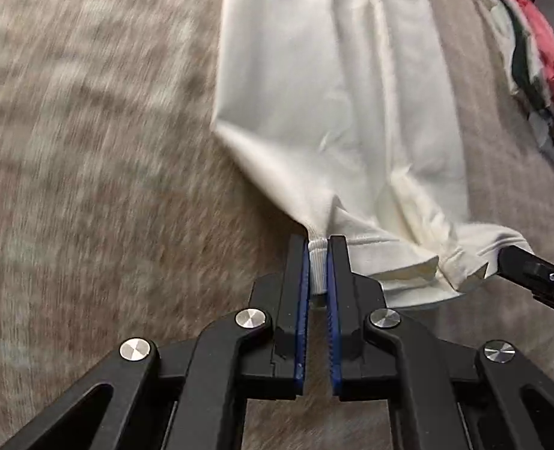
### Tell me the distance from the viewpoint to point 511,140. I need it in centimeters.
35.7 centimeters.

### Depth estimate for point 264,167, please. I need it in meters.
0.165 meters.

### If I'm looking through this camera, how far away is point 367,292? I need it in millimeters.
101 millimeters.

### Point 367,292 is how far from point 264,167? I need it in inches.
3.3 inches.

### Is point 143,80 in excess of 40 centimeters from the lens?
No.

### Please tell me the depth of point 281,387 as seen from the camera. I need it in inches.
3.0 inches.

